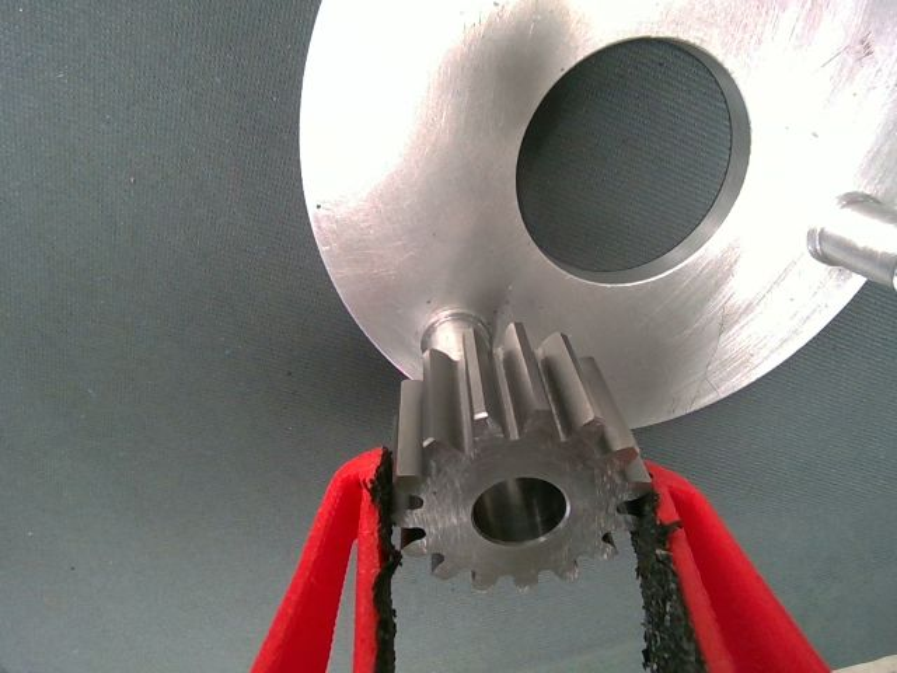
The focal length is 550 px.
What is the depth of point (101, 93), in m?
0.103
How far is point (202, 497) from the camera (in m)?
0.152
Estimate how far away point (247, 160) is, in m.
0.111
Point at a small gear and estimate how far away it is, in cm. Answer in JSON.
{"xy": [519, 463], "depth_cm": 8.0}
